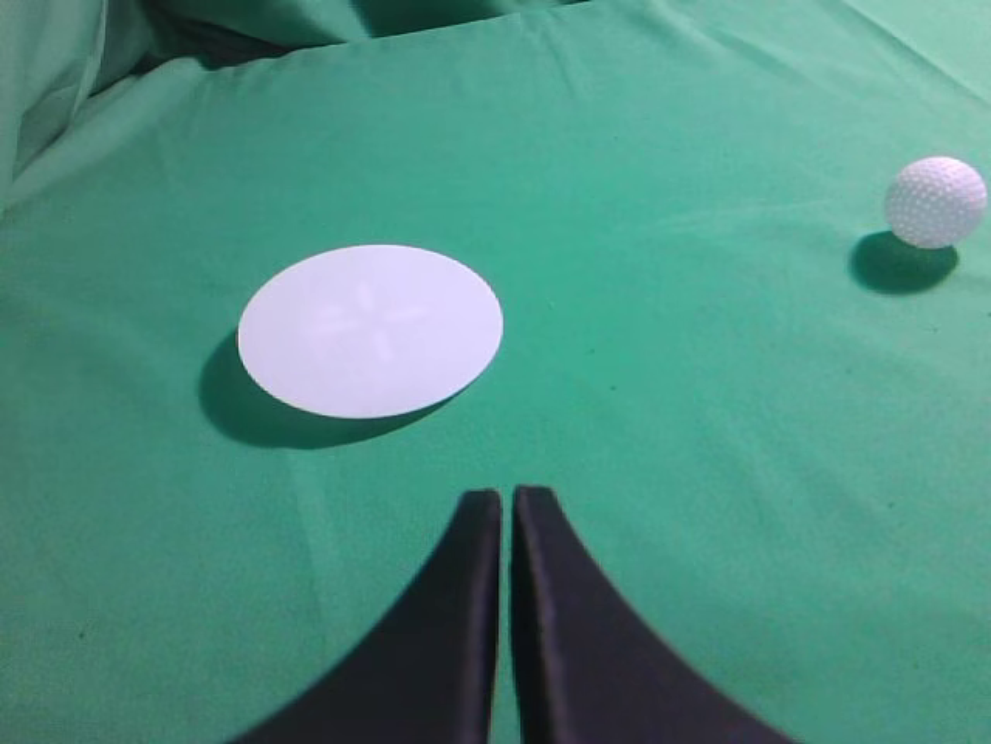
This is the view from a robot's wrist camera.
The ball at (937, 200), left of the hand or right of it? right
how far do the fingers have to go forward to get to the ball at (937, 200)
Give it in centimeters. 23 centimeters
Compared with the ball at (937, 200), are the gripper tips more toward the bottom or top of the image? bottom
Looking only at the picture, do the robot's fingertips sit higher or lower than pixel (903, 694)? higher
